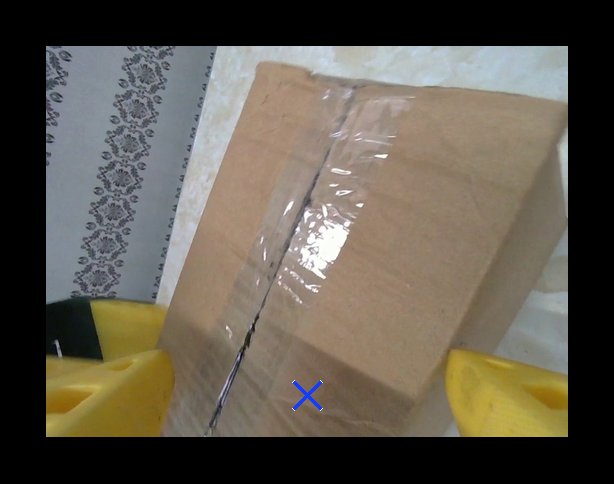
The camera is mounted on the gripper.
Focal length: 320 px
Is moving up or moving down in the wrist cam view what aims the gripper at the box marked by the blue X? down
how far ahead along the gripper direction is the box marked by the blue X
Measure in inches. 0.5 inches
